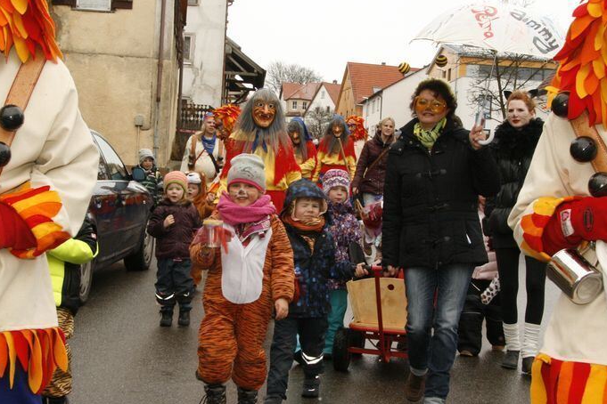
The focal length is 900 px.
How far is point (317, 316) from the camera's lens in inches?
226

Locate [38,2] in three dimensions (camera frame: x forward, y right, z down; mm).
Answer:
(3086, -924, -699)

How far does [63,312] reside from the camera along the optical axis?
4.97 meters

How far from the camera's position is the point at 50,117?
2.98 m

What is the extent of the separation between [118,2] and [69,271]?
58.5 feet

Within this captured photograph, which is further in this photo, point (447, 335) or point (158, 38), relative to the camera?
point (158, 38)

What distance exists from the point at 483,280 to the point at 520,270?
552 centimetres

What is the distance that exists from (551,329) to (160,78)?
19.2 metres

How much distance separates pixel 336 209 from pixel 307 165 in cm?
238

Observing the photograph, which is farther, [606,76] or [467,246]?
[467,246]

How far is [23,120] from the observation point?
114 inches

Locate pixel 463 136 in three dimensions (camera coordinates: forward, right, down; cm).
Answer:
(547, 97, -40)

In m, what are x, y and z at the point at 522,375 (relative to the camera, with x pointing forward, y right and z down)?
(6.78, 1.62, 1.29)

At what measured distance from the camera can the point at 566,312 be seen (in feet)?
10.5

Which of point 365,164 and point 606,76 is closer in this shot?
point 606,76

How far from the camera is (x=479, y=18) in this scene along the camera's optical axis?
5981 millimetres

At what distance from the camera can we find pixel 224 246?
16.7 ft

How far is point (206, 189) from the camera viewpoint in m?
9.26

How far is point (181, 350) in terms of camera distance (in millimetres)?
7149

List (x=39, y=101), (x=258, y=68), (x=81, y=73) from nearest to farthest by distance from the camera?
(x=39, y=101) < (x=81, y=73) < (x=258, y=68)

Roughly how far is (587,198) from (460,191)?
2.28 m

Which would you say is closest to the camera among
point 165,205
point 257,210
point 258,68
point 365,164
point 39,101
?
point 39,101

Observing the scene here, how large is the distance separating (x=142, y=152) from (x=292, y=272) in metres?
8.80
